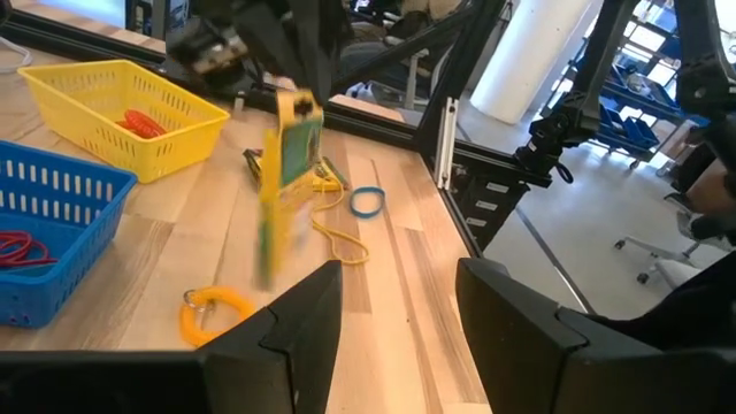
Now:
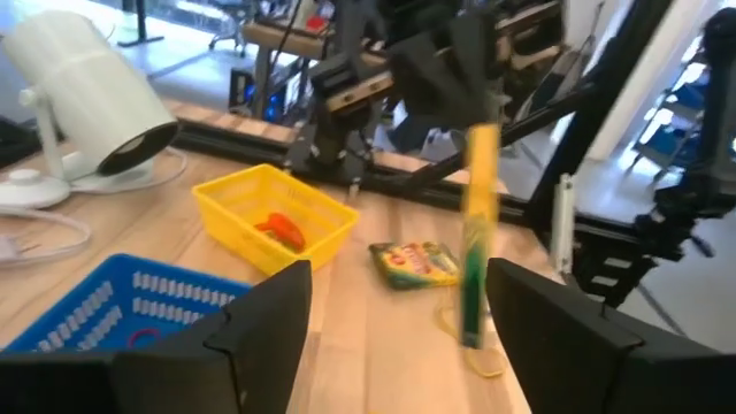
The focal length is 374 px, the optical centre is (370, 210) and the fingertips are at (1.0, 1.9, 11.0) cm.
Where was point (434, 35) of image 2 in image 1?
out of view
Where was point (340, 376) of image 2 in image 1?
[192, 259]
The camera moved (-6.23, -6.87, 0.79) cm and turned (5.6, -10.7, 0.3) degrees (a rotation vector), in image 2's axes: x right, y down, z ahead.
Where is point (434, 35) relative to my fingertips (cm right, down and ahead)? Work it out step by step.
Match in image 1: out of view, so can't triangulate
Estimated depth ≈ 24.5 cm
Right of the camera = (x − centre x) × depth / focal length = (434 − 370) × 24.5 / 374 = 4.2 cm
Down from the camera = (y − centre y) × depth / focal length = (35 − 210) × 24.5 / 374 = -11.5 cm
From the fingertips = (right, down, depth) − fingertips = (4.2, -11.5, 24.5) − (1.0, 1.9, 11.0) = (3.2, -13.4, 13.5) cm
Between the fingers? no
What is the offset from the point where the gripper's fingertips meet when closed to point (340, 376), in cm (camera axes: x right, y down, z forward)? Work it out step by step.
Match in image 1: (192, 259)
Lens distortion: small
Corrected for the turn = (192, 259) rotated by (-5.6, 10.7, -0.3) degrees = (270, 293)
Parallax in y = 293 − 376 = -83 px
Pixels from centre = 293 − 210 = 83 px
Depth = (focal length × move down − pixels from centre × move ahead) / parallax = (374 × (-6.87) − 83 × 0.79) / (-83) = (-2569.38 − 65.57) / (-83) = -2634.95 / (-83) = 31.7 cm
Right of the camera = (x − centre x) × depth / focal length = (340 − 370) × 31.7 / 374 = -2.5 cm
Down from the camera = (y − centre y) × depth / focal length = (376 − 210) × 31.7 / 374 = 14.1 cm
From the fingertips = (right, down, depth) − fingertips = (-2.5, 14.1, 31.7) − (1.0, 1.9, 11.0) = (-3.5, 12.2, 20.7) cm
Between the fingers? no
